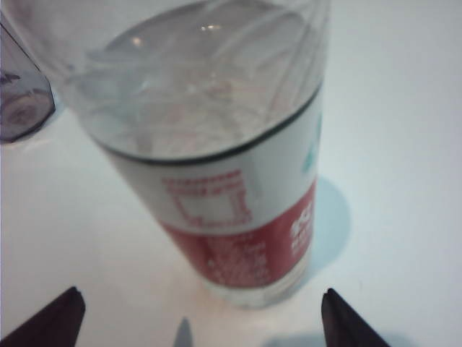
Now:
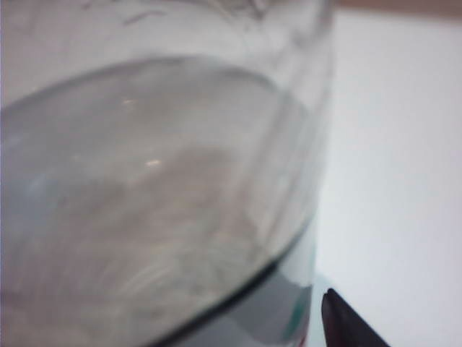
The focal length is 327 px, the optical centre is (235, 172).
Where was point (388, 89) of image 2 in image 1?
[389, 13]
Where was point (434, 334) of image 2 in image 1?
[412, 207]
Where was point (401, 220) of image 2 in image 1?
[392, 127]
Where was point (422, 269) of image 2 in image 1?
[406, 162]
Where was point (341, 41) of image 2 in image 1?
out of view
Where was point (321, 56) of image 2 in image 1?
out of view
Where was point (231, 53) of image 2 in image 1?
out of view
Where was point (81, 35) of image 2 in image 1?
out of view
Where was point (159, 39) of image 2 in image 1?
out of view
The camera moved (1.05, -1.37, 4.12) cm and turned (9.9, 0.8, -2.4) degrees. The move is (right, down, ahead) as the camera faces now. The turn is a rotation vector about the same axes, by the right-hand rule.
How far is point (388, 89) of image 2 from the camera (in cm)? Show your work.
In image 1: (389, 13)
Lens distortion: small
With the camera's turn undone = (389, 13) rotated by (-9.9, -0.8, 2.4) degrees = (379, 85)
Parallax in x = 379 - 388 = -9 px, too small to triangulate
Estimated depth ≈ 27.0 cm
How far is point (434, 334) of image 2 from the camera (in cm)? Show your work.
In image 1: (412, 207)
Lens distortion: small
With the camera's turn undone = (412, 207) rotated by (-9.9, -0.8, 2.4) degrees = (410, 273)
Parallax in y = 273 - 334 = -61 px
Pixels from centre = 273 - 172 = 101 px
Depth = (focal length · move down - pixels from centre · move ahead) / parallax = (327 · (-1.37) - 101 · 4.12) / (-61) = (-447.99 - 416.12) / (-61) = -864.11 / (-61) = 14.2 cm
